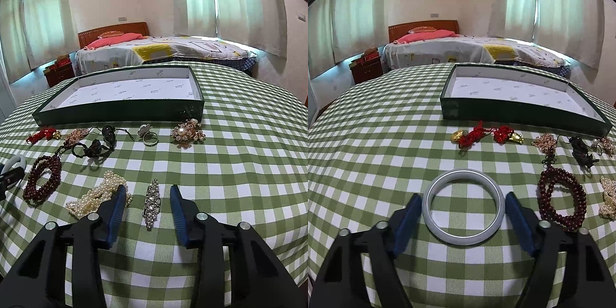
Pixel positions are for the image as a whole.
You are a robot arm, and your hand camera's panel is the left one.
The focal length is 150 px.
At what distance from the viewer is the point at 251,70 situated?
1.173 m

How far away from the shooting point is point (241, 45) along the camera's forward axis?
106.3 cm

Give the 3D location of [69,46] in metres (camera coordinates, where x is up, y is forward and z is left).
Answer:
(1.727, 1.570, 1.331)

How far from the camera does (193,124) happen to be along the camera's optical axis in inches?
6.92

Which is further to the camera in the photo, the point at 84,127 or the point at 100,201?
the point at 84,127

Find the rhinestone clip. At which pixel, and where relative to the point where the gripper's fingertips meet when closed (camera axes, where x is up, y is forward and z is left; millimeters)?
(152, 205), offset (-8, -9, -3)

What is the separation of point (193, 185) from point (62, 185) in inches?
5.63

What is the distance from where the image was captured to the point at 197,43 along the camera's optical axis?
83.7 cm

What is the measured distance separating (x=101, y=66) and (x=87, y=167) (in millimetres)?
1089

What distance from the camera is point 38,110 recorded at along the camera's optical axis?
23.7 cm

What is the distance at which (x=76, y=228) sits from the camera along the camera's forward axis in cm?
6.0

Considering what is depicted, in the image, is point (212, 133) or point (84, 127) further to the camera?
point (84, 127)

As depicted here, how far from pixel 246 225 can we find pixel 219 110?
20.7 cm

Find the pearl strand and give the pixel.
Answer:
(95, 201)

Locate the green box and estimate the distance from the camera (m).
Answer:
(120,114), 0.205 m

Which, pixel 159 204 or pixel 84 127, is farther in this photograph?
pixel 84 127

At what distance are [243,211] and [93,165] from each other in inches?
6.47

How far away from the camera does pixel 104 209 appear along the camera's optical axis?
0.082 m

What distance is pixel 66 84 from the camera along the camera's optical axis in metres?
0.463

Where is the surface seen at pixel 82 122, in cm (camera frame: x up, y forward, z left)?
(5.3, 22.6, 12.2)
